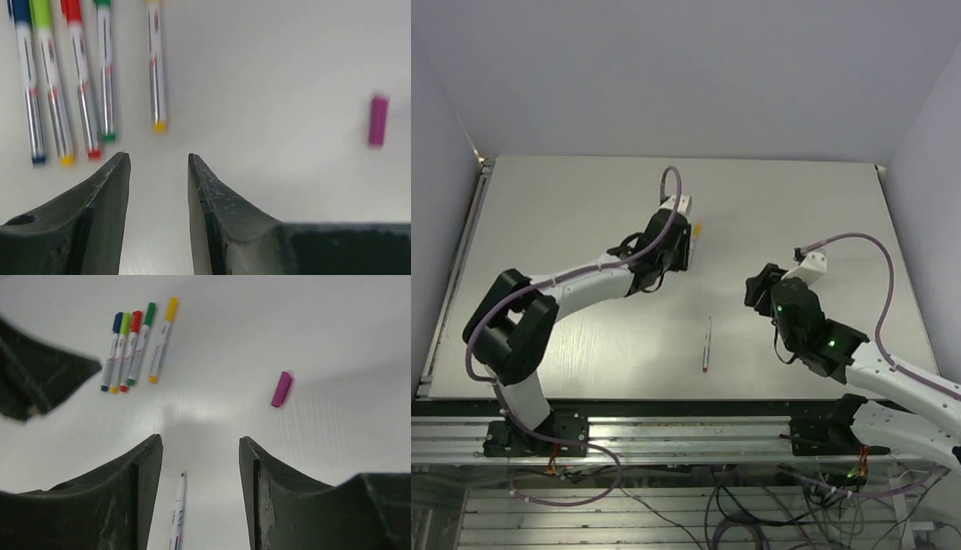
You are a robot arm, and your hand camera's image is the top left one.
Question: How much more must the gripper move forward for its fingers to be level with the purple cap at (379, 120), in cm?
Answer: about 9 cm

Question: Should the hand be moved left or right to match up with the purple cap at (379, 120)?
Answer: right

